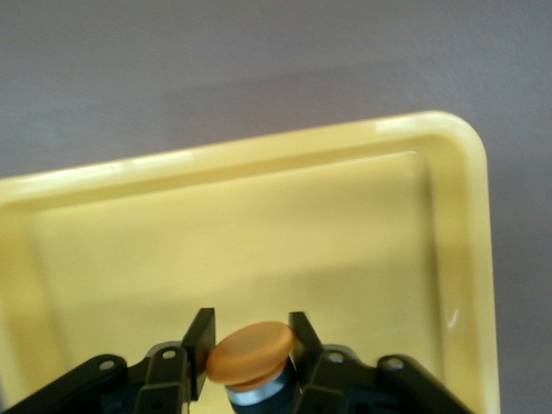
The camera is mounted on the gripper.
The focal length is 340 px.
**How far is the round yellow-orange cap located at (250, 352) from me, looking through this camera?**
12.8 cm.

**which is nearer, the surface at (232, 369) or the surface at (450, 209)**
The surface at (232, 369).

**What distance is the surface at (258, 177) from the camera at?**
23.0 cm.

**I need the actual distance from the surface at (232, 369) to the round yellow-orange cap located at (250, 352), not the on-screen one.**
0.9 cm.

**I want to know how far the surface at (116, 350) is from the camera.**
24.3 cm.

**how far away is the surface at (487, 45) from the camera in this shot**
22.8 cm.

